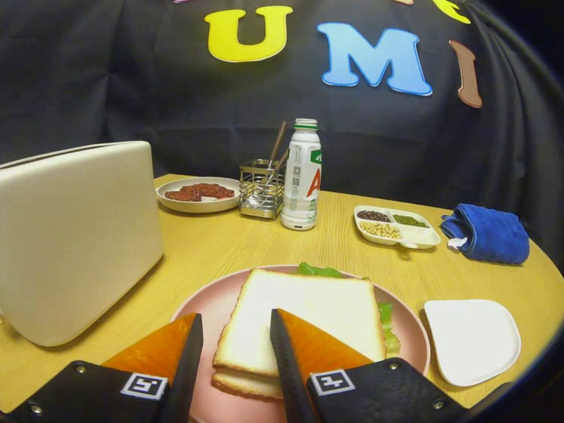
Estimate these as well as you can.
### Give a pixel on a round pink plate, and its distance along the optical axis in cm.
(410,335), 17.6 cm

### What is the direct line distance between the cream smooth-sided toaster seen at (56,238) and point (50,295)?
5.4 cm

